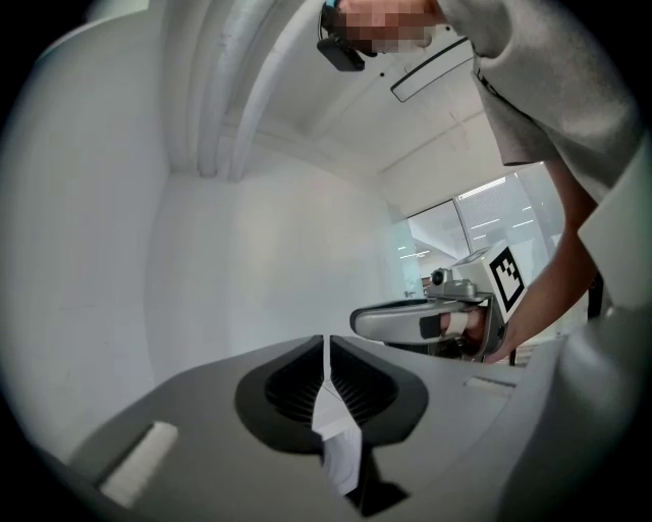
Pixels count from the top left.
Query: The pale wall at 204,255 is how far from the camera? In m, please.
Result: 0.79 m
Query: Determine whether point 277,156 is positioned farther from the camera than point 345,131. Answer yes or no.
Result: no
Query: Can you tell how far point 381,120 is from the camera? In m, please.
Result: 1.42 m
